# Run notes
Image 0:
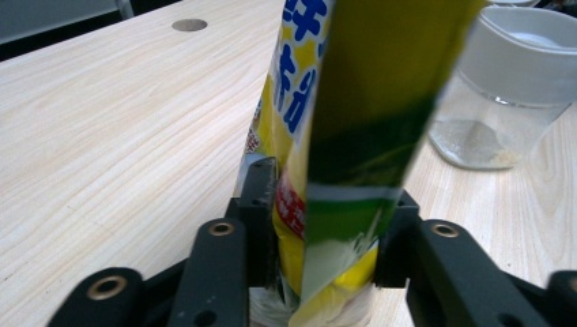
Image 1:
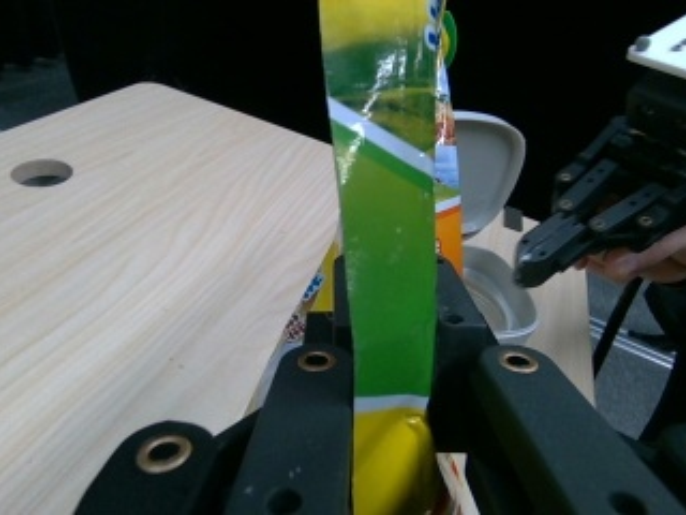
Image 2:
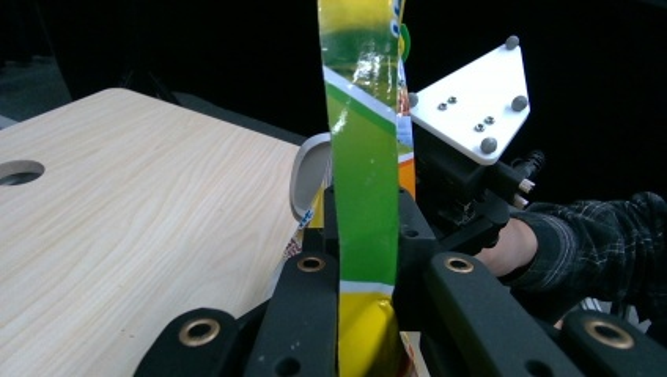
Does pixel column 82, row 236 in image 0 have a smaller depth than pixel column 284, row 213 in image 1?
yes
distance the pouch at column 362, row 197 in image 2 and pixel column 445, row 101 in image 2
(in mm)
115 millimeters
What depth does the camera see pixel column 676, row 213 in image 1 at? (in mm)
237 millimeters
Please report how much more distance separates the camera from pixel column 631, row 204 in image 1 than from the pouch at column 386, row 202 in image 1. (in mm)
176 millimeters
